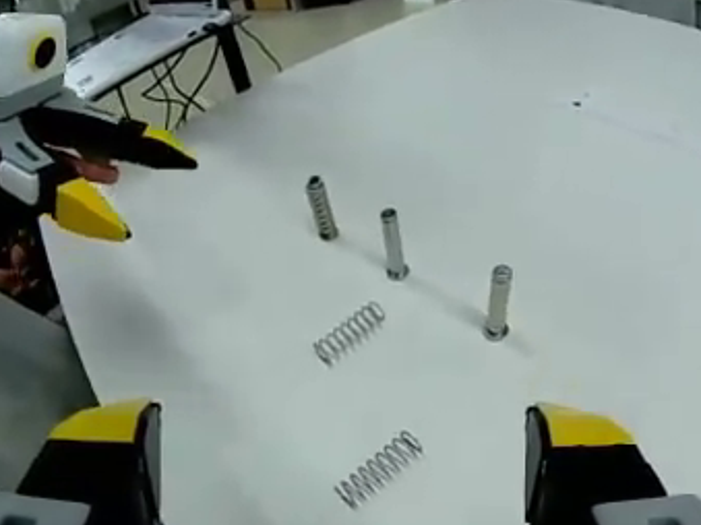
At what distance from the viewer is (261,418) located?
263 millimetres

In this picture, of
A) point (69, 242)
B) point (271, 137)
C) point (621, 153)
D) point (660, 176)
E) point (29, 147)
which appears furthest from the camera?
point (271, 137)

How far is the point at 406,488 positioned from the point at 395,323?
0.117m

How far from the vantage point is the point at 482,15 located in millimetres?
805

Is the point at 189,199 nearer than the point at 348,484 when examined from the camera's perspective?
No

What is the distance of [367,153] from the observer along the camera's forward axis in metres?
0.462

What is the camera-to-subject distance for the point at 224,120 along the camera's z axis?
1.994 ft

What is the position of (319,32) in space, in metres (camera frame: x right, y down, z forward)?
(-0.267, -2.063, 3.539)

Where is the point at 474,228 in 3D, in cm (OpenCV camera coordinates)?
(10.3, -2.7, 35.1)

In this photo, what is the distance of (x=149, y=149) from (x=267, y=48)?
3718 millimetres

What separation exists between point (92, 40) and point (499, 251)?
20.201ft

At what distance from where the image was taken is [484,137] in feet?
1.464

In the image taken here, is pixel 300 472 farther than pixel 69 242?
No

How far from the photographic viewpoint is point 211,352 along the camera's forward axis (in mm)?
307

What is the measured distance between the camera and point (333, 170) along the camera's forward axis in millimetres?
450

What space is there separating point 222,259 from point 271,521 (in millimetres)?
236

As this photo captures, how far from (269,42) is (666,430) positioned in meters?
4.164

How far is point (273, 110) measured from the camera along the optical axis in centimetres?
59.8

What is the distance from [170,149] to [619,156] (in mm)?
422

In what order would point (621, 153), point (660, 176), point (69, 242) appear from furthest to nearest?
point (69, 242) → point (621, 153) → point (660, 176)

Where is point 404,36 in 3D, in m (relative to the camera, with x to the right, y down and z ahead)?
(0.108, -0.435, 0.763)

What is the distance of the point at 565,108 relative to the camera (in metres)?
0.467

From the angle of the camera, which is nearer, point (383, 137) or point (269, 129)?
point (383, 137)
